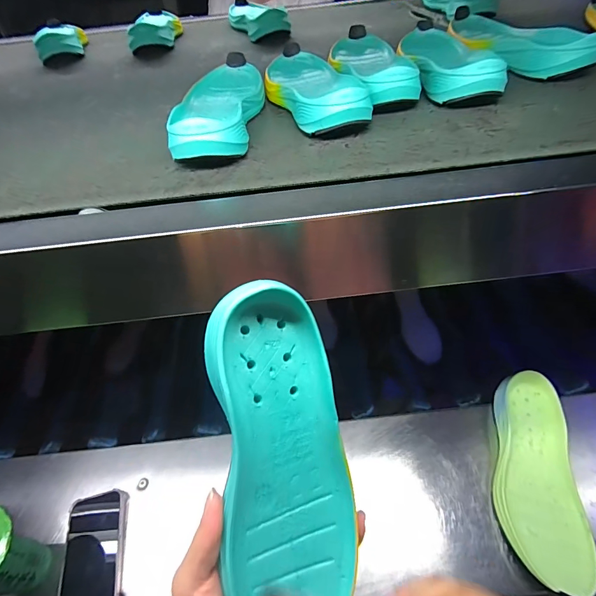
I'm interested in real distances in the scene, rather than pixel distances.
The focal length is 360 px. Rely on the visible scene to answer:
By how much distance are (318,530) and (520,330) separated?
67.1 centimetres

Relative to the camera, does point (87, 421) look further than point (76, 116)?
Yes

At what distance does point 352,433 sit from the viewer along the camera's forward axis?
57.9 centimetres

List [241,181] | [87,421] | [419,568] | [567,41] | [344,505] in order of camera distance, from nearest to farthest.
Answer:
[344,505]
[241,181]
[567,41]
[419,568]
[87,421]

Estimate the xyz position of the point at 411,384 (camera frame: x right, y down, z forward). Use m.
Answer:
(0.217, 0.167, 0.687)

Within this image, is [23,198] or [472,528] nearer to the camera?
[23,198]

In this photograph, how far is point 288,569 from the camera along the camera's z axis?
0.222 m

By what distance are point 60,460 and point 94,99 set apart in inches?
22.36

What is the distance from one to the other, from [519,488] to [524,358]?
269 mm

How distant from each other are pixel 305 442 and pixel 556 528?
44.1cm

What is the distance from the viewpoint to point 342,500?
240 millimetres

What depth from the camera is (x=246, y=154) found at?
0.355 m

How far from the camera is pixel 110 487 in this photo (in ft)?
1.826

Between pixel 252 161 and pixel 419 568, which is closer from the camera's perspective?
pixel 252 161

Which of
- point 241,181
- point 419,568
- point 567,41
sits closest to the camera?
point 241,181

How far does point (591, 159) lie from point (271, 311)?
11.50 inches

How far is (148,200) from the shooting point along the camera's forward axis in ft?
1.038

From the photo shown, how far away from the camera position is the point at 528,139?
0.332 m

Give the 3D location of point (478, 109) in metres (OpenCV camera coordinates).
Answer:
(0.196, -0.204, 0.389)

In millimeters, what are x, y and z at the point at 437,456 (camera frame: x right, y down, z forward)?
(211, 240, 543)

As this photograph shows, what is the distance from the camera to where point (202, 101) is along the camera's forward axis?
0.419 meters

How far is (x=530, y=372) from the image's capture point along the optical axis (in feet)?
1.897

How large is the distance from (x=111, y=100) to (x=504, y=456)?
0.750 m
